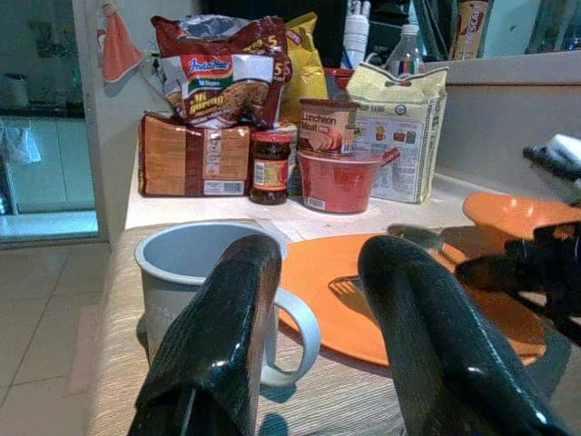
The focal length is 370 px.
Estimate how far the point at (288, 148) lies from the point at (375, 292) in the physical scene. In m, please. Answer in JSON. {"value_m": 0.468}
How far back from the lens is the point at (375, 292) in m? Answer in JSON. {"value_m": 0.092}
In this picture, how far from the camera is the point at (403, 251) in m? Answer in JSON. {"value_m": 0.086}
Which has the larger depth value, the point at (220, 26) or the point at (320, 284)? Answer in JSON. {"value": "point at (220, 26)"}
